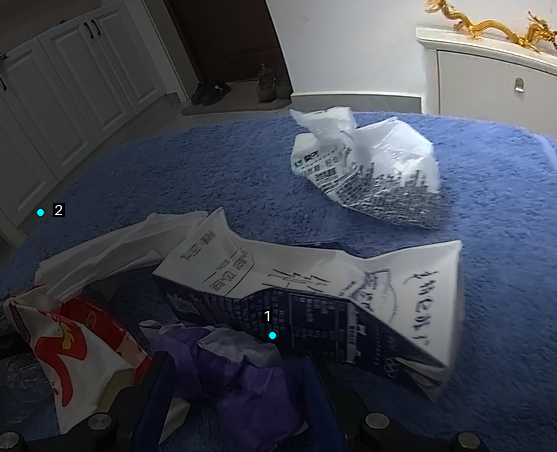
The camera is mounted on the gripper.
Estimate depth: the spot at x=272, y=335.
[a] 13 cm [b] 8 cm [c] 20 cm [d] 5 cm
a
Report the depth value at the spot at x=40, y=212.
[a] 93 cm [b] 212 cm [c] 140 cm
c
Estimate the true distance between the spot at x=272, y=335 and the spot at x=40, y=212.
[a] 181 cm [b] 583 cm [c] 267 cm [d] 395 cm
a
